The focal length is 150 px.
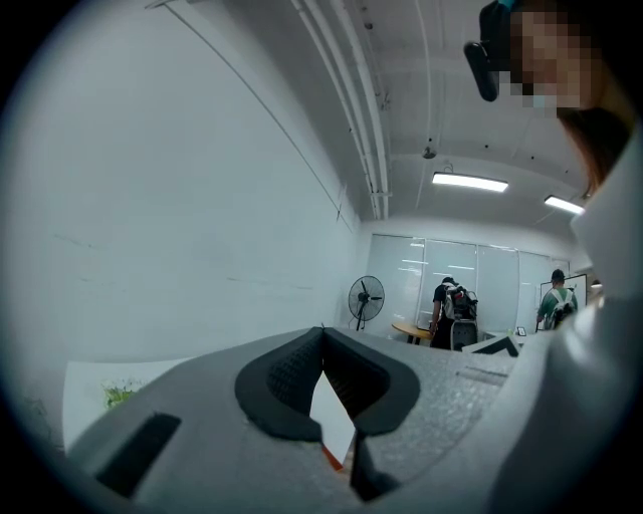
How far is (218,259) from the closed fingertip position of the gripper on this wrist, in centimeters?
77.4

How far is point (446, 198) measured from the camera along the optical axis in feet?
8.58

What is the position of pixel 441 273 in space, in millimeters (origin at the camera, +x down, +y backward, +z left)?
(343, -2421, -2243)

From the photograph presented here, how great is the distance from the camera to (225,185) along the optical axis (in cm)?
64.8

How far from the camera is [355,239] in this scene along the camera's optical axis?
117.33 inches

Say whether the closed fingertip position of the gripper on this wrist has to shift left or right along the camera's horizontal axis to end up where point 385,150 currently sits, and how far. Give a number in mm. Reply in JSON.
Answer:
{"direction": "right", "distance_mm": 911}

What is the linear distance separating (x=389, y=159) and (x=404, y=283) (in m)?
2.21

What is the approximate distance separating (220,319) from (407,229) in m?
3.26

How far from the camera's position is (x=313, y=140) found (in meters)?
1.28

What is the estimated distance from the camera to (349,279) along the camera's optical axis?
2.91 meters

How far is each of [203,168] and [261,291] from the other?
0.79 m

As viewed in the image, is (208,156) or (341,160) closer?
(208,156)

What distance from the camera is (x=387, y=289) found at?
9.037 feet

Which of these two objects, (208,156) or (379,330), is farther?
(379,330)

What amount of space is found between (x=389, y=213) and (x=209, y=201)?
3.23 metres

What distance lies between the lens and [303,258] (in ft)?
4.60

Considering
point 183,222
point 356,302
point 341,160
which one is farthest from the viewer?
point 356,302

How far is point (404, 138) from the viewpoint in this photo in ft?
6.73

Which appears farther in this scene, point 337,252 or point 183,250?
point 337,252

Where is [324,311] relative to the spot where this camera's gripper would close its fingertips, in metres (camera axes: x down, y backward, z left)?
(0.707, -1.860, -0.013)

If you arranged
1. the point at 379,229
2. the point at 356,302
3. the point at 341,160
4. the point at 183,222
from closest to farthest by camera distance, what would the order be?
1. the point at 183,222
2. the point at 341,160
3. the point at 356,302
4. the point at 379,229

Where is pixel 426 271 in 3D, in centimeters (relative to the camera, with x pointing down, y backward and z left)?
(30.6, -254.1, -197.1)

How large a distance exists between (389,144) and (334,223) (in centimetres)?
144.0

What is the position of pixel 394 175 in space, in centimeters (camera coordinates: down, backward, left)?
(-168.9, -279.1, -150.7)

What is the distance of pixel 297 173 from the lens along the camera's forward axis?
1.15 metres

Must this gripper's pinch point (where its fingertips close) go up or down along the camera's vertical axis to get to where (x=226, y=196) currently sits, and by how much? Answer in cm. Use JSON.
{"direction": "up", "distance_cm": 35.4}

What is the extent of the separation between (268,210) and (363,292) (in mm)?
2227
